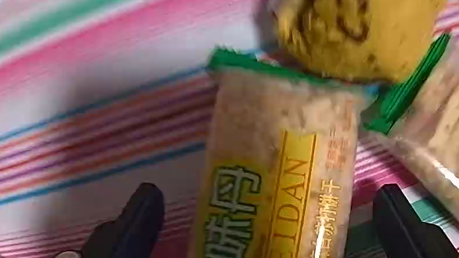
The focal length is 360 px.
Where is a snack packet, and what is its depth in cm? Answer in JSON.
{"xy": [268, 236], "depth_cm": 10.5}
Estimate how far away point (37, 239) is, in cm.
13.2
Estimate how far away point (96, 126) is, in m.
0.144
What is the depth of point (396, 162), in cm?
13.4
